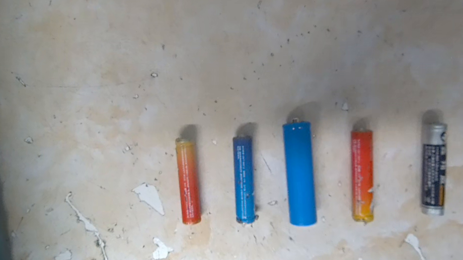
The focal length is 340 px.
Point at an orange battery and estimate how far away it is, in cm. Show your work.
Pixel: (182, 145)
Edge pixels: (184, 139), (192, 224)
Size in pixels = √((192 - 184)² + (224 - 139)²) = 85 px
True size ≈ 4.2 cm
Distance = focal length · true size / size in pixels = 340 · 4.2 / 85 = 16.8 cm
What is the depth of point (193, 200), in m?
0.180
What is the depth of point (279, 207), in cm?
18.3
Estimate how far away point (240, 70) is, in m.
0.177
